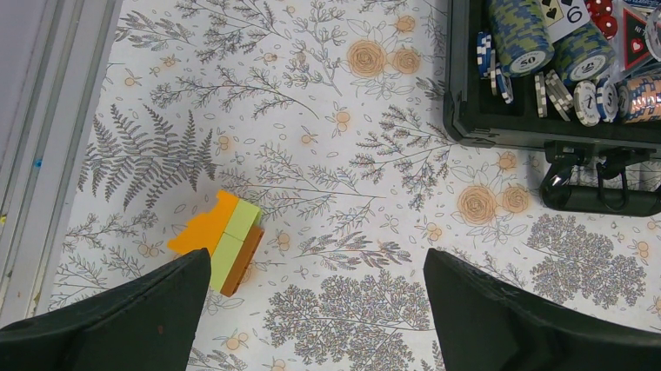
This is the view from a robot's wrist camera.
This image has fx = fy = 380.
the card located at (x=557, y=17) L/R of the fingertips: right
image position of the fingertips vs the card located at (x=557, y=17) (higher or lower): lower
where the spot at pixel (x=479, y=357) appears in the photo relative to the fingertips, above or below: below
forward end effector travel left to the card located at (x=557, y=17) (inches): 9.5
